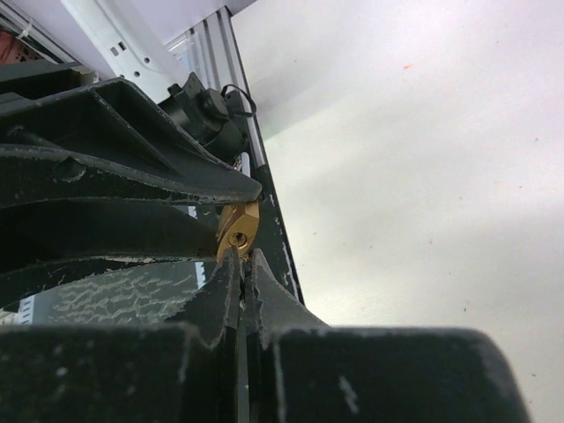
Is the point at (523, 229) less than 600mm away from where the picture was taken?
Yes
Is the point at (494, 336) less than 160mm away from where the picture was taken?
No
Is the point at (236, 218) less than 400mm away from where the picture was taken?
Yes
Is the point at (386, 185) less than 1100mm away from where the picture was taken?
Yes
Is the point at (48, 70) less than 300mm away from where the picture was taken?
Yes
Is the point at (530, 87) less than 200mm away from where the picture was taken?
No
